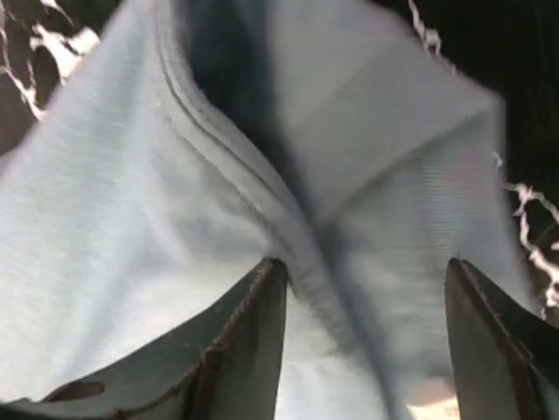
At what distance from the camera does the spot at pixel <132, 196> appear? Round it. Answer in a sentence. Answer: Measured from the camera, the spot at pixel <132, 196> is 0.16 metres away.
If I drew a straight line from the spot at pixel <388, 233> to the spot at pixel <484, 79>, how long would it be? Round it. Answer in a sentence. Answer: Measured point to point, the spot at pixel <388, 233> and the spot at pixel <484, 79> are 0.04 metres apart.
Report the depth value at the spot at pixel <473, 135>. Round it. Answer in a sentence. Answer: The spot at pixel <473, 135> lies at roughly 0.13 metres from the camera.
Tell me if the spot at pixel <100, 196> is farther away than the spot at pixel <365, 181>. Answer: yep
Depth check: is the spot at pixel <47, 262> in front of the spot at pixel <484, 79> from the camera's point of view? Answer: nope
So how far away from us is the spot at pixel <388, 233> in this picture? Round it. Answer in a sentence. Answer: Along the camera's viewing axis, the spot at pixel <388, 233> is 0.15 metres out.
